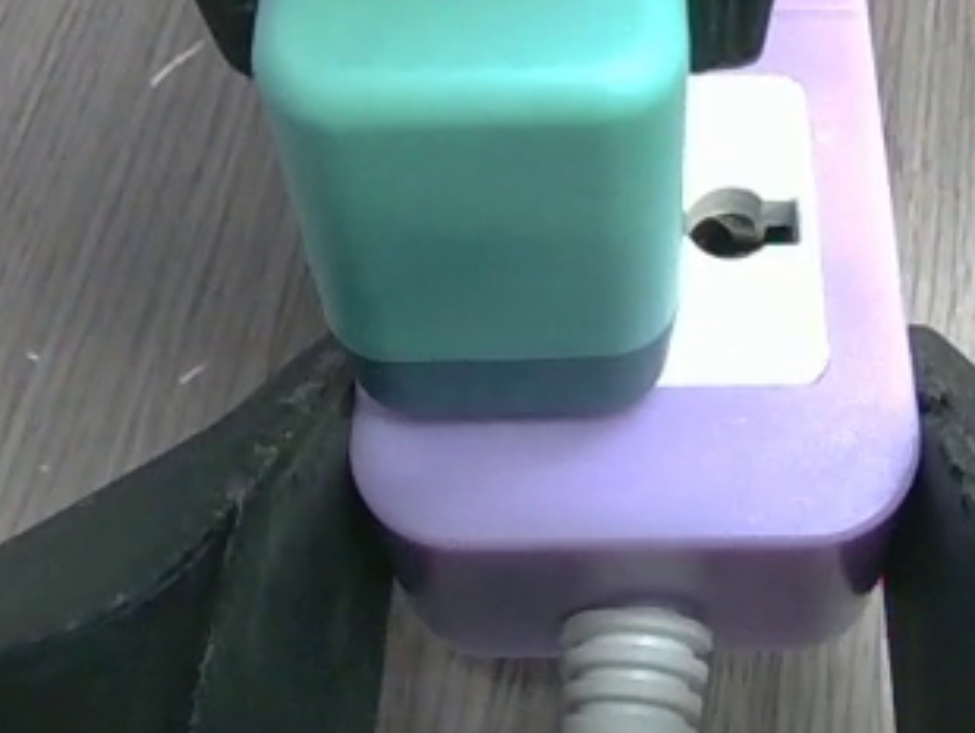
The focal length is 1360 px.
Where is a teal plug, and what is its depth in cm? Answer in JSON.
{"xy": [467, 58], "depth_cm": 7.8}
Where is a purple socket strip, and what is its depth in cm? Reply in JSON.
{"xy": [709, 501], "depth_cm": 11.1}
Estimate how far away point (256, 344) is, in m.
0.182
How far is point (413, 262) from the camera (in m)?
0.090
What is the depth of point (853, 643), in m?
0.167
